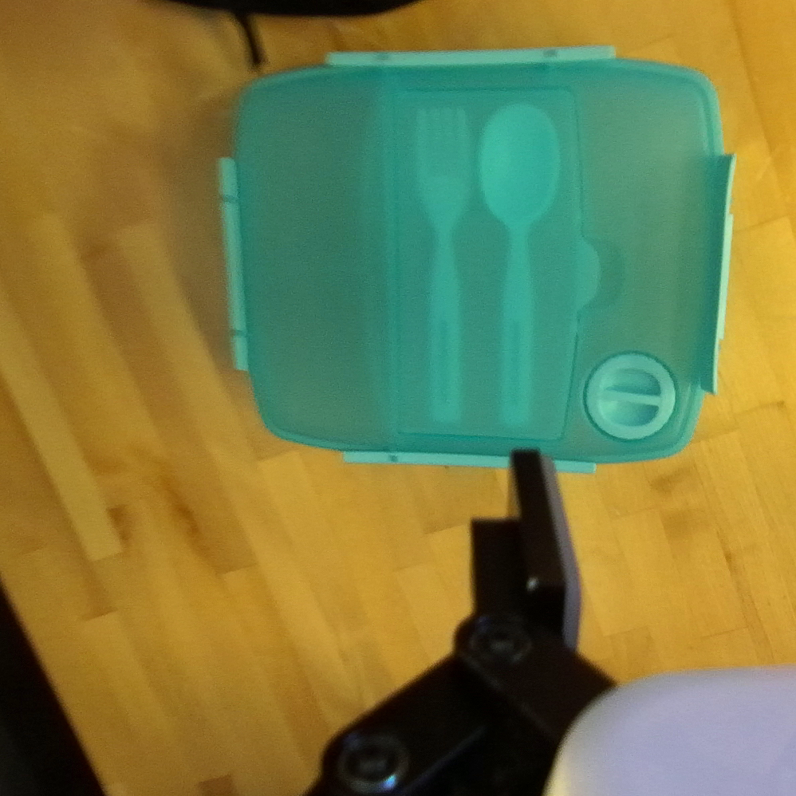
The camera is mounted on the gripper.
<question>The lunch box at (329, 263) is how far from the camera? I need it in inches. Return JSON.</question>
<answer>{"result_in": 16.3}</answer>
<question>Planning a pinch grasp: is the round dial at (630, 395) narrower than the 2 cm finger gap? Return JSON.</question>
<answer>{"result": false}</answer>
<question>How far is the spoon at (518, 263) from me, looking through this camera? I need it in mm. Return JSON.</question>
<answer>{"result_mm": 394}</answer>
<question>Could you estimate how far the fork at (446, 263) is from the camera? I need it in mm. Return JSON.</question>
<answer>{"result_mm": 400}</answer>
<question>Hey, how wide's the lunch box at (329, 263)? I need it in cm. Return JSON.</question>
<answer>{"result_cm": 24.5}</answer>
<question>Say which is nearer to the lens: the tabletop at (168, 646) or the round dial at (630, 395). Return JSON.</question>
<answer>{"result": "round dial"}</answer>
